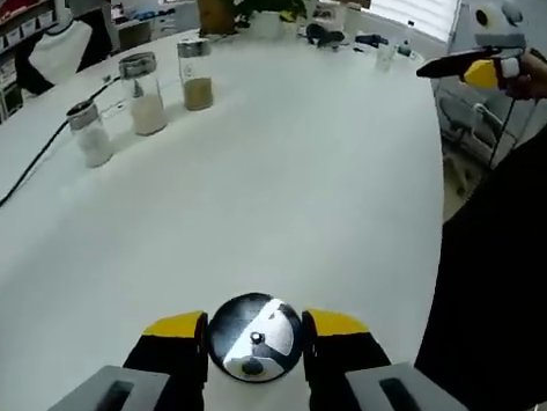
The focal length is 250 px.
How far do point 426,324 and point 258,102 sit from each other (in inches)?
16.35

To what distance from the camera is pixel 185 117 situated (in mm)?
365

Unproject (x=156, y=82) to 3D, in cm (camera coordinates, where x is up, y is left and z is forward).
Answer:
(17.8, 16.6, 29.0)

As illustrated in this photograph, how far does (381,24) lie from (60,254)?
2.491 metres

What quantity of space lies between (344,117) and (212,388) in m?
0.427

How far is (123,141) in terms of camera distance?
0.316 m

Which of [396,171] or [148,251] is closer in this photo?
[148,251]

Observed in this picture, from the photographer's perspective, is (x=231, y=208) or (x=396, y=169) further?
(x=396, y=169)

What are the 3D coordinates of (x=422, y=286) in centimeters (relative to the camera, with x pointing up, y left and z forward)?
(-8.1, -15.3, 20.5)

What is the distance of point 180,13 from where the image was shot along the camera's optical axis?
1600 millimetres

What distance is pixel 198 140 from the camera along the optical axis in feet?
1.057

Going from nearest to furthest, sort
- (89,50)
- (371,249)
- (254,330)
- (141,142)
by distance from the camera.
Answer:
(254,330) → (371,249) → (141,142) → (89,50)

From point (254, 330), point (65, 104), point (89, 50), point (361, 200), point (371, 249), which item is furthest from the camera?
point (89, 50)

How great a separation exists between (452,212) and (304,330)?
1.728 metres

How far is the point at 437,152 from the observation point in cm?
37.0

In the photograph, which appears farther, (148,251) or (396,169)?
(396,169)

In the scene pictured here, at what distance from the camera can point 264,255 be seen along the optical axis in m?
0.217

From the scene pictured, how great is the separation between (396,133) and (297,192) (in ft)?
0.839

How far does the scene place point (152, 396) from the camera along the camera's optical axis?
4.3 cm

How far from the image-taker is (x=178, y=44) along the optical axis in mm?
294

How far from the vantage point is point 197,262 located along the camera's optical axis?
206 mm

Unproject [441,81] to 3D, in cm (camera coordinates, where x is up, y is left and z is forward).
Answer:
(101.7, -141.4, 147.3)
